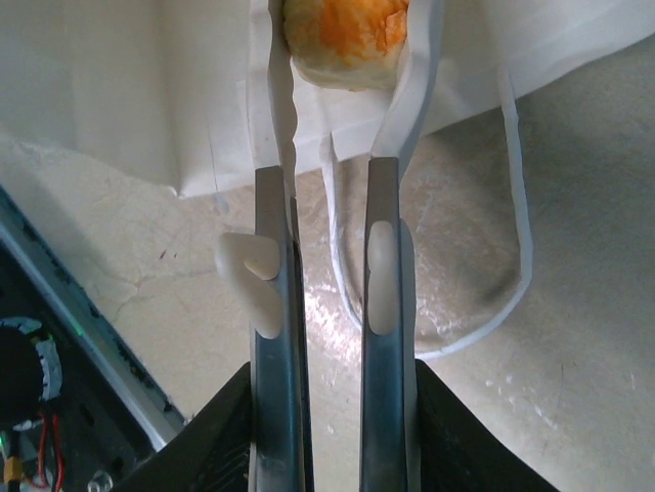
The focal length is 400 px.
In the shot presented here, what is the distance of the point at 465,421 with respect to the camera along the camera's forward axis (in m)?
0.06

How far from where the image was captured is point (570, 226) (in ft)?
0.49

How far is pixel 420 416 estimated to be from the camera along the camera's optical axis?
7.4cm

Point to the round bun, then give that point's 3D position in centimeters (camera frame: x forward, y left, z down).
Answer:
[343,26], at (11.3, -0.4, -6.2)

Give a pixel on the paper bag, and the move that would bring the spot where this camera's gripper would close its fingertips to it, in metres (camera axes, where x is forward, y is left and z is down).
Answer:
(123, 92), offset (0.124, 0.114, -0.116)

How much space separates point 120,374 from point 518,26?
27.3 centimetres

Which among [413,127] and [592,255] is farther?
[592,255]

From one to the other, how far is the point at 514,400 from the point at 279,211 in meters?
0.13

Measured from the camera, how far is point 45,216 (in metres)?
0.26

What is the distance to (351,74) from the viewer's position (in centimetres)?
12.1

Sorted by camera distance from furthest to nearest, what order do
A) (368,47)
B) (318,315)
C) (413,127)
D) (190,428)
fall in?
(318,315)
(368,47)
(413,127)
(190,428)

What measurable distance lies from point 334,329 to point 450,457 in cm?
12.9

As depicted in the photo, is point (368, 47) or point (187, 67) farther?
point (187, 67)

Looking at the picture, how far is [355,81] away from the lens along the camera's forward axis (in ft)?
0.41

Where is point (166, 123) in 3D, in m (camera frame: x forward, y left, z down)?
(0.219, 0.089, -0.066)

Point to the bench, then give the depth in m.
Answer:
[553,409], 0.152 m

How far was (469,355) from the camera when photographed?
163 millimetres

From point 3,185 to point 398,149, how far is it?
0.31m

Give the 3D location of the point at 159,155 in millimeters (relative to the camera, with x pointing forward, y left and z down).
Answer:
(222, 94, -49)

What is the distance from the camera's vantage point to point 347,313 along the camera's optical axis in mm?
183
